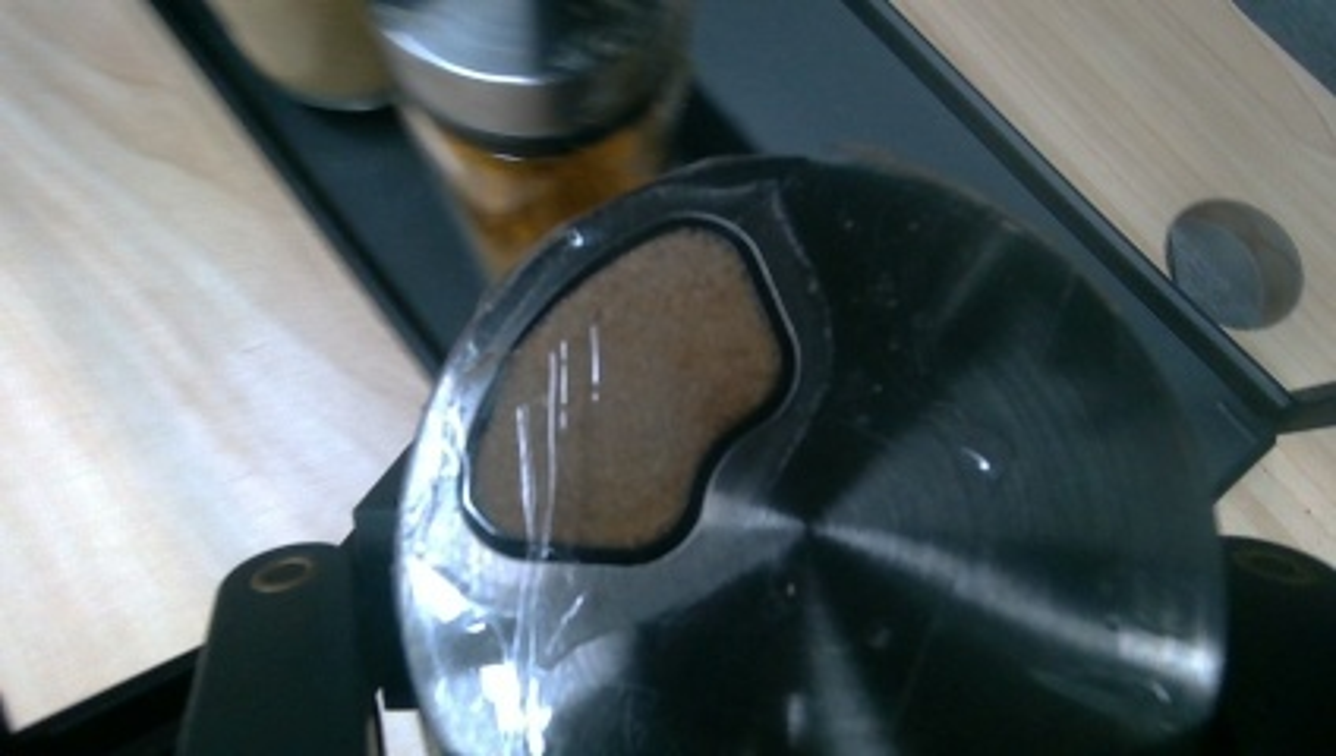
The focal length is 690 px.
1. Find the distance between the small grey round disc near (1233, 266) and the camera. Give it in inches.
~9.9 inches.
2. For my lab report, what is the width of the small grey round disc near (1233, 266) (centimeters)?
~5.2 centimeters.
